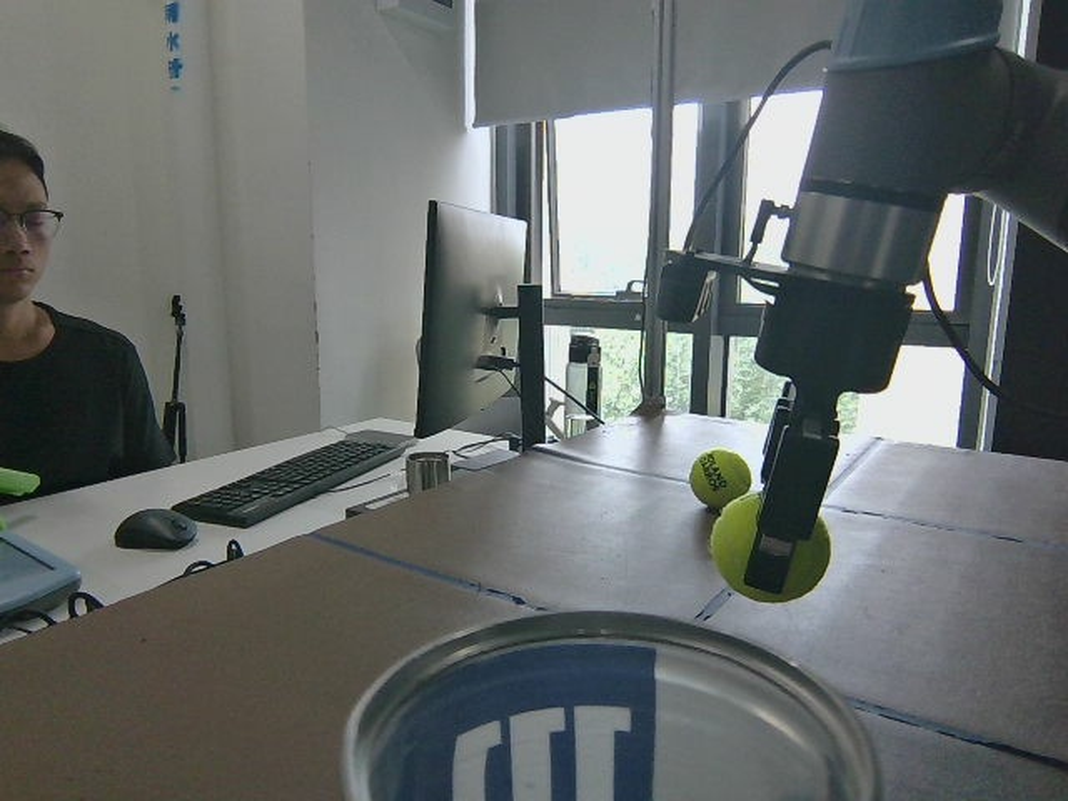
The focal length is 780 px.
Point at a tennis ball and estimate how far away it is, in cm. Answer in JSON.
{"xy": [721, 479], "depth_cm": 86.2}
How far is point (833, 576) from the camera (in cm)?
69.5
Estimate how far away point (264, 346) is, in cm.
252.7
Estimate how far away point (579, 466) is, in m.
1.05
